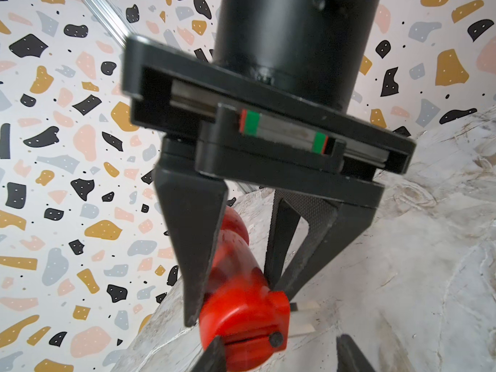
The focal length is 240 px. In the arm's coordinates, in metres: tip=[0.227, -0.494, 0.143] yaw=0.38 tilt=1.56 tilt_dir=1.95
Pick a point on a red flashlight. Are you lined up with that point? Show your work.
Red flashlight: pixel (241, 312)
Going straight down, the gripper lands at: (280, 348)
Offset right in the image ≈ -0.005 m
Offset up in the image ≈ 0.005 m
Image right, in the arm's axes = (cos(yaw), sin(yaw)) = (cos(0.38), sin(0.38)) = (0.929, 0.371)
Image up, in the arm's axes = (-sin(yaw), cos(yaw)) = (-0.371, 0.929)
Move = offset right · image right + offset up · image up = -0.005 · (0.929, 0.371) + 0.005 · (-0.371, 0.929) = (-0.007, 0.003) m
Target = tip + move = (0.227, -0.494) + (-0.007, 0.003) = (0.220, -0.491) m
Distance to move = √((-0.007)² + 0.003²) = 0.008 m
Lined up (within 0.02 m)? 0.008 < 0.02, so yes
